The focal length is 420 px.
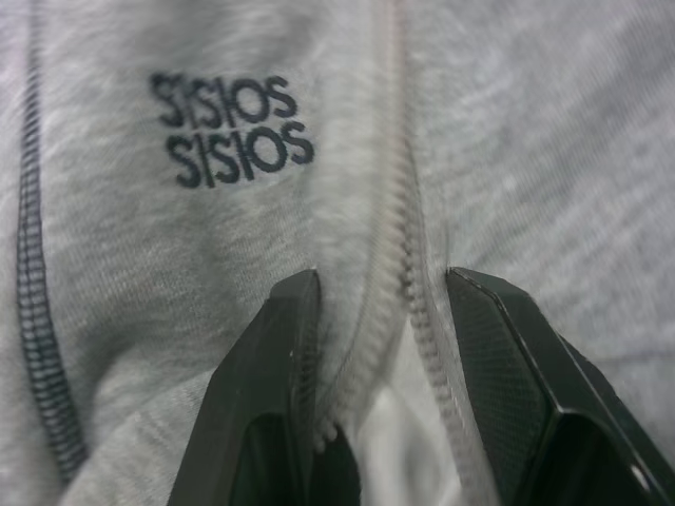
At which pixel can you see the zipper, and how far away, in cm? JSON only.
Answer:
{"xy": [396, 228], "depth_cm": 10.3}

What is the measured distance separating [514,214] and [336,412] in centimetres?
6.6

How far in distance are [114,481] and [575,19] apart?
15.4cm

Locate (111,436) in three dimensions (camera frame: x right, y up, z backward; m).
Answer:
(-0.045, -0.037, -0.082)

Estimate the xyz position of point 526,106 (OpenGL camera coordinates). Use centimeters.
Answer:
(5.0, 3.9, -10.8)

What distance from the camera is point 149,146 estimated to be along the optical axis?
9.6 centimetres

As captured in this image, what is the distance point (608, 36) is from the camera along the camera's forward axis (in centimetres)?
11.0

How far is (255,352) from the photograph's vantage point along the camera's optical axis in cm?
7.3

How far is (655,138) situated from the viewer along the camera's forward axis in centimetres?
10.5

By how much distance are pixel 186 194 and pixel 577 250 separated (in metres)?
0.097

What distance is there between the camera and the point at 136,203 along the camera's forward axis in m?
0.093

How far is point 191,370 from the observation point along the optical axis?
0.303 ft

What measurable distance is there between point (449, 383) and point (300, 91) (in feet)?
0.271

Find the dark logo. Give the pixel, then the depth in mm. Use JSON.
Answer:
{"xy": [232, 128], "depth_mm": 103}

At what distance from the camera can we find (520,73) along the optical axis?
0.110 meters

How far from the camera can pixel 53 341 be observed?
3.26 inches
